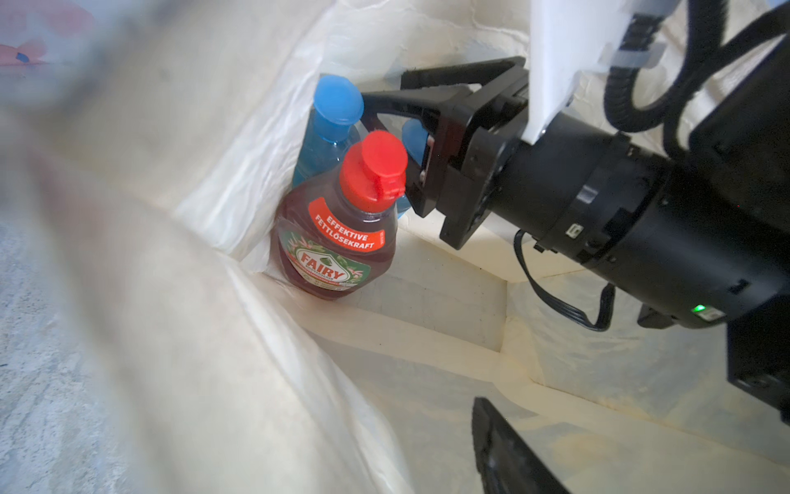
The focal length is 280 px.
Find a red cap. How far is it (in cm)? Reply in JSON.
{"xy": [374, 163], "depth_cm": 11.3}
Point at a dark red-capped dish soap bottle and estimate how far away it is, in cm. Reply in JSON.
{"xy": [335, 223], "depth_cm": 14.5}
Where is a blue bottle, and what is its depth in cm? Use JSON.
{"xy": [330, 134], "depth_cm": 17.3}
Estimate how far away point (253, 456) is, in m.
0.083
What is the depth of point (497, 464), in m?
0.073
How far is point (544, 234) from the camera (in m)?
0.146
